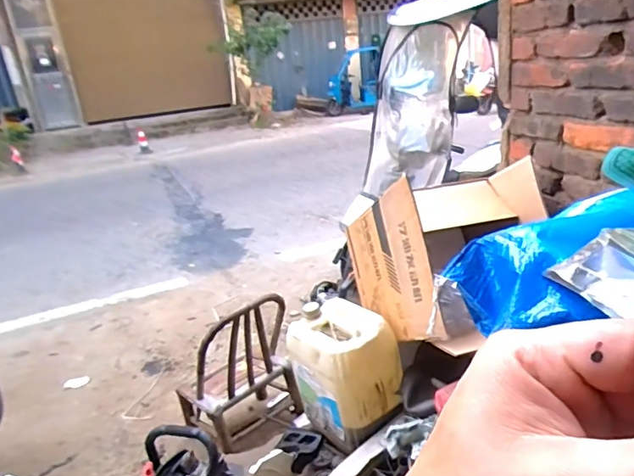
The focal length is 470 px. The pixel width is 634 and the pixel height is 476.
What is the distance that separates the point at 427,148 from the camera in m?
2.643

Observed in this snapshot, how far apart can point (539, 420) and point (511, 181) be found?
122.2 cm

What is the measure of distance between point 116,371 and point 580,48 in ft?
7.635

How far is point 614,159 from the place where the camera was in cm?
32.7

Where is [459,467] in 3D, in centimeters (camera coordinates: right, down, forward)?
(4.6, 7.4, 15.3)

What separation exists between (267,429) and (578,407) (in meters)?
1.639

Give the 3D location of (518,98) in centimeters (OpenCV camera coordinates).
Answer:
(56.7, -39.3, 133.4)

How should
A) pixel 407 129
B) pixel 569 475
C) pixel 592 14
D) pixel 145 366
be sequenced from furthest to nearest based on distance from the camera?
pixel 407 129
pixel 145 366
pixel 592 14
pixel 569 475

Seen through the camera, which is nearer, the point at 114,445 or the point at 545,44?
the point at 545,44

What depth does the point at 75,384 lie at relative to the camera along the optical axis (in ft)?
7.554

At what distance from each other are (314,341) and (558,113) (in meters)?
0.862

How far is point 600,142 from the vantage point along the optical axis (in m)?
1.071

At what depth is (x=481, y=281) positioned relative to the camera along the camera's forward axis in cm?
35.7

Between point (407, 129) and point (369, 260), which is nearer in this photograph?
point (369, 260)

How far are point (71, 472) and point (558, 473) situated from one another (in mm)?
1994

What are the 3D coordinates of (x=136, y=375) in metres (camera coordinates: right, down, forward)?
(-0.878, 0.670, 2.315)

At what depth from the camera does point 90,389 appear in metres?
2.241

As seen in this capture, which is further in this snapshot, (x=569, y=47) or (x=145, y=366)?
(x=145, y=366)

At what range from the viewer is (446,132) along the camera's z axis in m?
2.618

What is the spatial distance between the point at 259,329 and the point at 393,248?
602 millimetres

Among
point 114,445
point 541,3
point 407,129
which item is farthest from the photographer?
point 407,129

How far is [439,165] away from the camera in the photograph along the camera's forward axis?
2.671 m

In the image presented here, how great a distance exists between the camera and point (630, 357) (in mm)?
147
